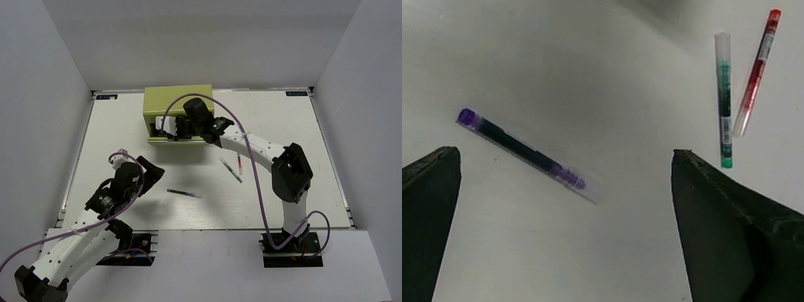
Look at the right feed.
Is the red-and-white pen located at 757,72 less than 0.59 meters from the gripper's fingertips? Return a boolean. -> true
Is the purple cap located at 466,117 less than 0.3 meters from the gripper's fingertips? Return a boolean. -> true
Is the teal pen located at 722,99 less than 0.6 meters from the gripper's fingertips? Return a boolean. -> true
